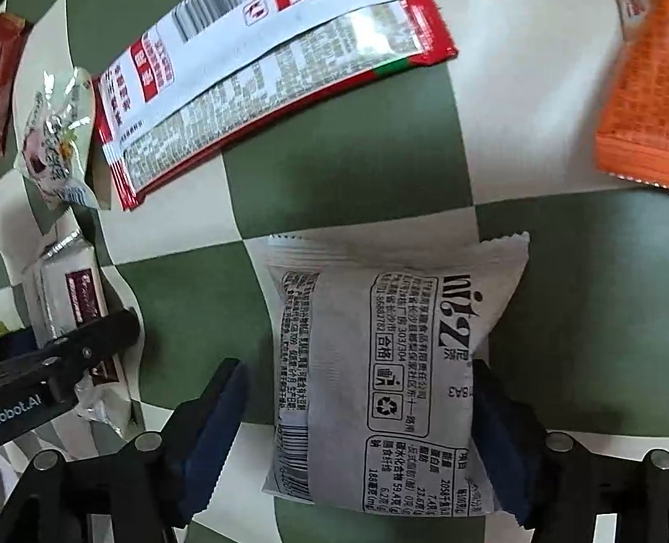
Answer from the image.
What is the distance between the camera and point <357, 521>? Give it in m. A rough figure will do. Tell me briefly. The distance between the lens and point <357, 521> is 0.13 metres.
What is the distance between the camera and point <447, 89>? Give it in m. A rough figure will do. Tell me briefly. The distance between the lens and point <447, 89> is 0.10 metres.
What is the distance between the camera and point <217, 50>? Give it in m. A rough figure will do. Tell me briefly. The distance between the lens and point <217, 50> is 0.11 metres.
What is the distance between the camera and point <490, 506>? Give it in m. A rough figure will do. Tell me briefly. The distance between the lens and point <490, 506> is 0.09 metres.
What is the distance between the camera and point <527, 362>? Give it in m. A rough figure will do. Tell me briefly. The distance between the lens and point <527, 362> is 0.10 metres.
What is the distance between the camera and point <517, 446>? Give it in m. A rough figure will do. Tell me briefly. The distance between the lens and point <517, 446> is 0.07 metres.
